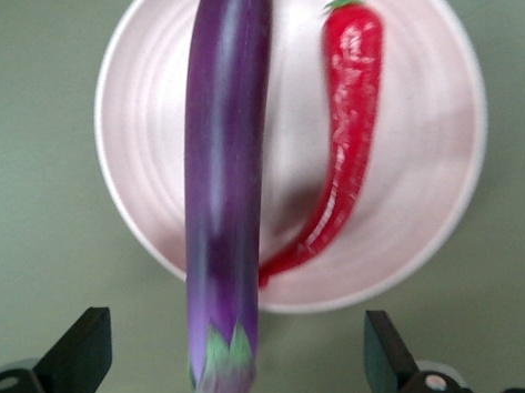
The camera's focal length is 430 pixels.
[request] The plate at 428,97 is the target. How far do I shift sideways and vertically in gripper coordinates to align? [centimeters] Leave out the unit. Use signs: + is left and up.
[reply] [-9, 9]
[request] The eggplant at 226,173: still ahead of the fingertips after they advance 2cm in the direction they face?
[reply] Yep
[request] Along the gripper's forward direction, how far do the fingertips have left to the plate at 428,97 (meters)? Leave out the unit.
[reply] 0.07
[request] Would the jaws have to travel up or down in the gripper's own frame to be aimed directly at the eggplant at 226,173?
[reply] up
